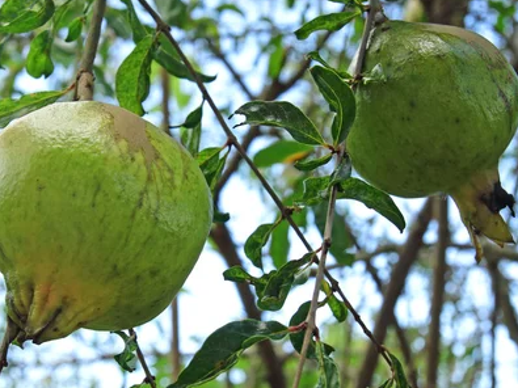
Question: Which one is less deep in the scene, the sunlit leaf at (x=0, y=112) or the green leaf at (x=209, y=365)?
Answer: the green leaf

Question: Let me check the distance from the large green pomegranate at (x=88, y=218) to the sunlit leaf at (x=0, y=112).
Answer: around 12.1 cm

